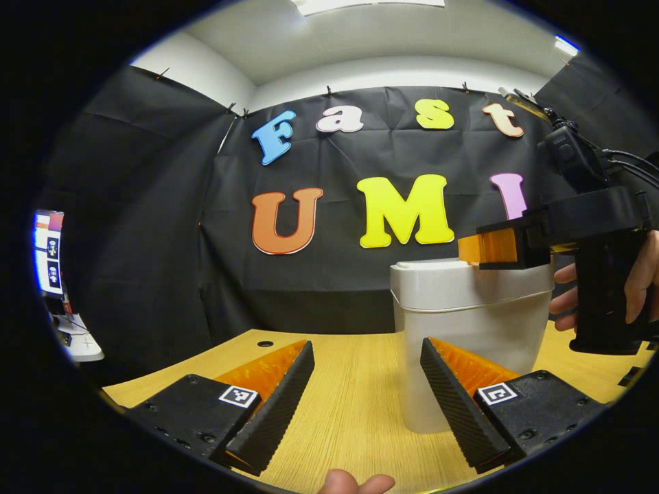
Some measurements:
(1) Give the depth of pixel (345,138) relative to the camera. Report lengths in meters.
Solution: 0.825m
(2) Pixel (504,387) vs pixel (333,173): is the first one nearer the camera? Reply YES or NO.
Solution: YES
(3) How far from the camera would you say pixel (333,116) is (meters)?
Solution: 0.862m
